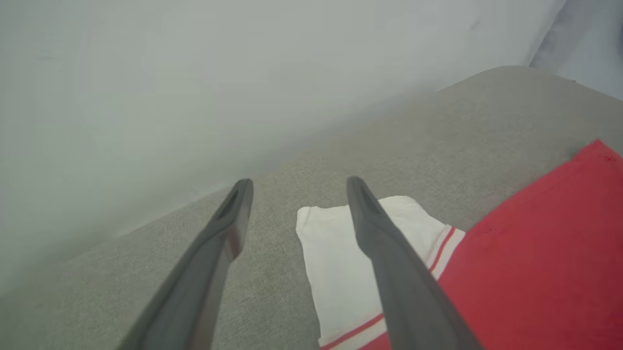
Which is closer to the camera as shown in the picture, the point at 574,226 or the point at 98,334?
the point at 98,334

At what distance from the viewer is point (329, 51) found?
0.442 m

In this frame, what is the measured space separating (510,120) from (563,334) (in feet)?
0.952

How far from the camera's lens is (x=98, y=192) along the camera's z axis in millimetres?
402

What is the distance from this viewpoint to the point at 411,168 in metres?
0.304

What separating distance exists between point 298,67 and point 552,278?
1.430 ft

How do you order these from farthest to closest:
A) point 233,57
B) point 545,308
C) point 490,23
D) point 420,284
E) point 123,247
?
1. point 490,23
2. point 233,57
3. point 123,247
4. point 545,308
5. point 420,284

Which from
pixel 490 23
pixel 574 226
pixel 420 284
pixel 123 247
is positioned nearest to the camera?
pixel 420 284

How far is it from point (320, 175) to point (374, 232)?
0.782 feet

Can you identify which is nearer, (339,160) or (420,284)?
(420,284)

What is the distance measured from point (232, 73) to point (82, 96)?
20.6 cm

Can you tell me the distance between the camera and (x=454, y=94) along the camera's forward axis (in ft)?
1.397

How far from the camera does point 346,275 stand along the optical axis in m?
0.219

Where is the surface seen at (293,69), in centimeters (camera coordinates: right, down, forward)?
(-3.3, -17.7, 43.0)

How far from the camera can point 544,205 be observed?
24.8cm

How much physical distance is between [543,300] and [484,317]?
0.191 ft

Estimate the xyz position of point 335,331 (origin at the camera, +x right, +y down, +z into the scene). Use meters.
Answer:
(0.019, 0.134, 0.190)

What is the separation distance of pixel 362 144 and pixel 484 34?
58.0cm

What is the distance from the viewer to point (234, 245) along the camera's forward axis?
3.22 inches

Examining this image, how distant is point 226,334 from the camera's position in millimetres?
195

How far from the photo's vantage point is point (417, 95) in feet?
2.112

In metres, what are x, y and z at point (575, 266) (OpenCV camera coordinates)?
(0.244, 0.092, 0.206)

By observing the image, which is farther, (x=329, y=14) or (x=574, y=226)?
(x=329, y=14)
